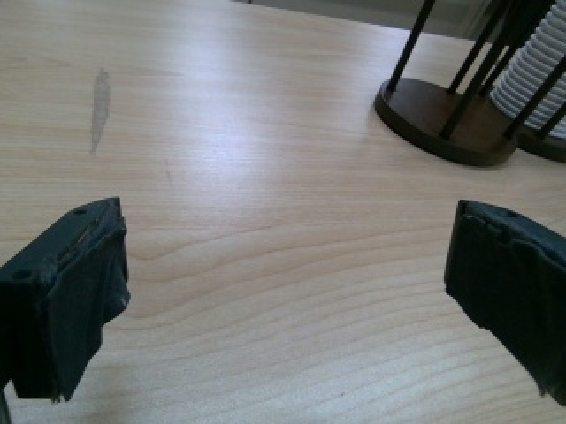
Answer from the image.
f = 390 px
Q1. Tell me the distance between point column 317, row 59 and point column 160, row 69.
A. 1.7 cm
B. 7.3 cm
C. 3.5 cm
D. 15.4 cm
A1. D

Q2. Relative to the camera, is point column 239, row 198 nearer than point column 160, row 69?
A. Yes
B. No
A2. A

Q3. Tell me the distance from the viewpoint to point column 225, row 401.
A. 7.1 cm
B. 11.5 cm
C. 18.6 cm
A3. B

